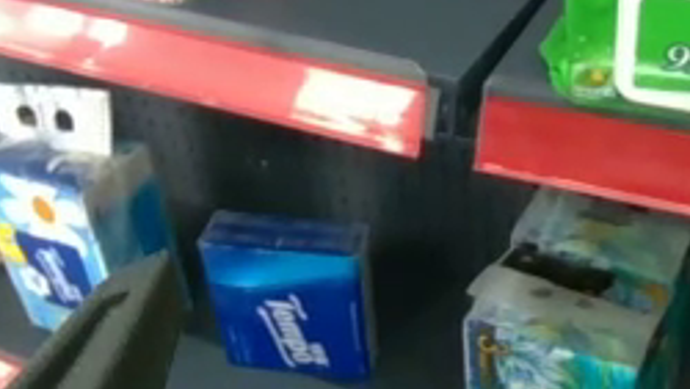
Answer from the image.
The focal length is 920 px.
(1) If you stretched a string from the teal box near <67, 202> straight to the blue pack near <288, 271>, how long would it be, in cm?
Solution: About 20.2 cm
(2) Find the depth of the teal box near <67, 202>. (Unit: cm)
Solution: About 79.7 cm
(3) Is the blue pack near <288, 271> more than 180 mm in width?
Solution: No
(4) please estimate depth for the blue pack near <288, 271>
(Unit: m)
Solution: About 0.797 m
